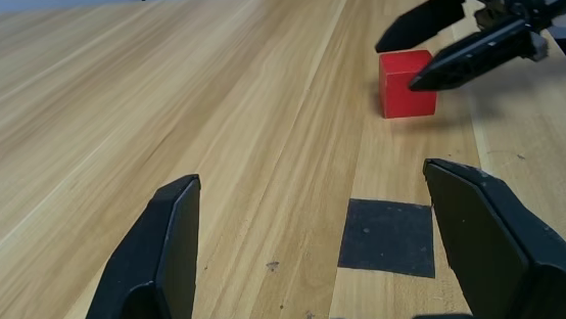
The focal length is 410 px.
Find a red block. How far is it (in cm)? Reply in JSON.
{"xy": [398, 65], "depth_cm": 31.1}
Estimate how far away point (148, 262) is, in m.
0.081
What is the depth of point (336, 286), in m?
0.207
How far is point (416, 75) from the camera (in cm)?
28.6
